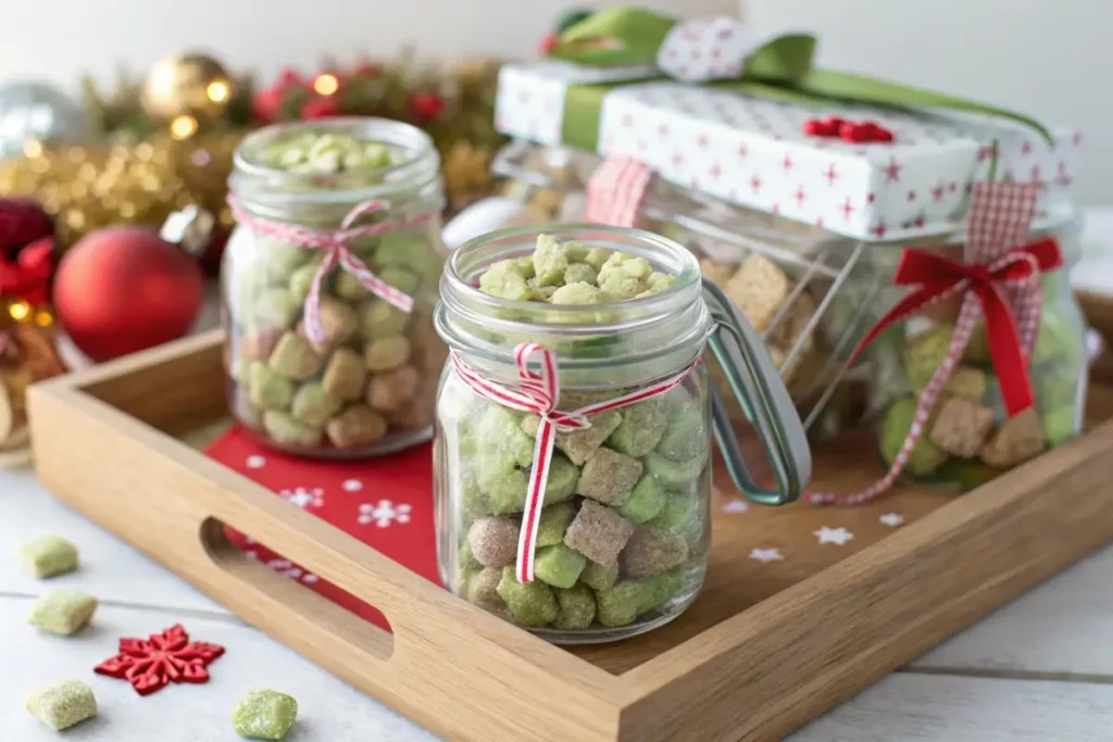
Q: Estimate the distance that separates the glass jar located at (591, 478) and the green ribbon located at (754, 75). Use a full sentence.
A: The distance separating the glass jar located at (591, 478) and the green ribbon located at (754, 75) is roughly 24.2 cm.
Q: Who's closer to the camera, the green ribbon located at (754, 75) or the glass jar located at (591, 478)? Use a full sentence.
A: Of the green ribbon located at (754, 75) and the glass jar located at (591, 478), nearest the camera position is the glass jar.
Q: Measure the straight-line distance from the white gift box with red stars located at (798, 159) to the spot at pixel (1071, 532). Use a full sentence.
A: The white gift box with red stars located at (798, 159) and the spot at pixel (1071, 532) sit about 14.0 cm from each other.
Q: How much is the distance from the spot at pixel (1025, 35) to the spot at pixel (1110, 482)? Use a full sentence.
A: The spot at pixel (1025, 35) and the spot at pixel (1110, 482) are 37.6 cm apart.
Q: Please report the distance between the lens and the spot at pixel (1025, 35). Tell me briefly.
A: The spot at pixel (1025, 35) sits 97.0 cm from the camera.
Q: Guess how far the white gift box with red stars located at (798, 159) is from the lens. Use a full sentence.
A: The distance between the lens and the white gift box with red stars located at (798, 159) is 64.2 cm.
Q: Need depth of the spot at pixel (1110, 482) from the camera. Use a full sentence.
A: The scene depth at the spot at pixel (1110, 482) is 64.8 cm.
Q: Estimate how far from the lens the spot at pixel (1071, 532) is. Use a full sentence.
A: The distance from the camera to the spot at pixel (1071, 532) is 63.8 cm.
